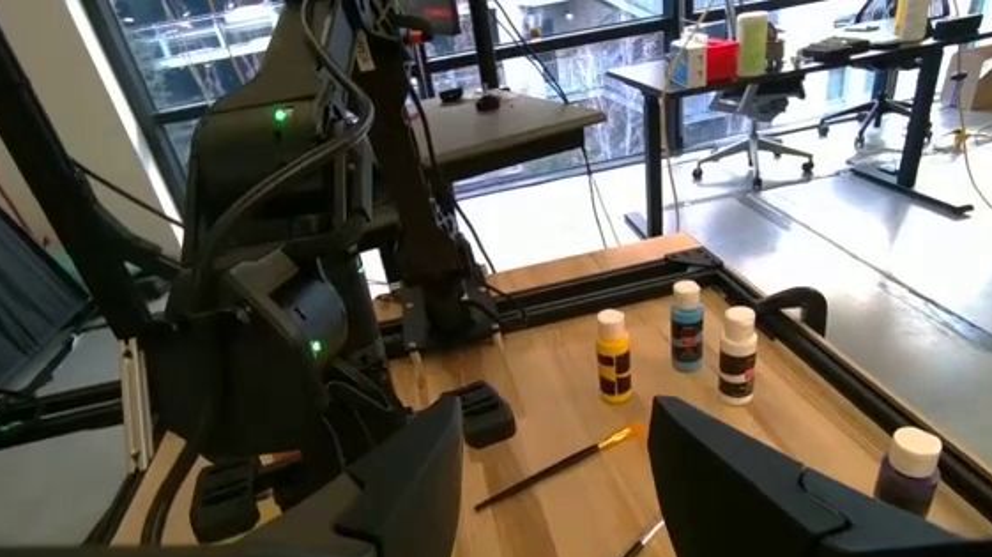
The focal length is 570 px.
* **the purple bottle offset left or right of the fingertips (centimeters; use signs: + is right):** +25.4
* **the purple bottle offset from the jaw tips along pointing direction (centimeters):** 22.1
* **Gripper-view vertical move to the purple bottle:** down
